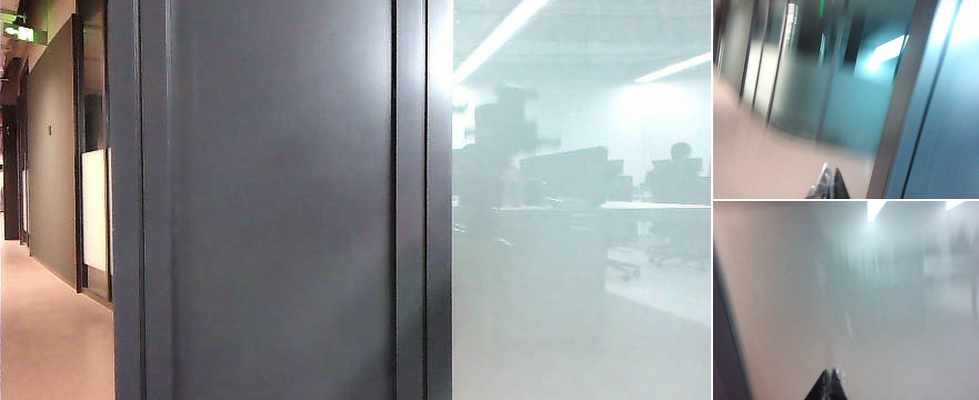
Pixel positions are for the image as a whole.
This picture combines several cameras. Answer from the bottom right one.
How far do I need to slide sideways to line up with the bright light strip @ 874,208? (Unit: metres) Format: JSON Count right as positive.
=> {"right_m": 0.048}
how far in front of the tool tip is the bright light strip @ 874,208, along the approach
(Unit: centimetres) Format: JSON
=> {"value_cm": 29.9}
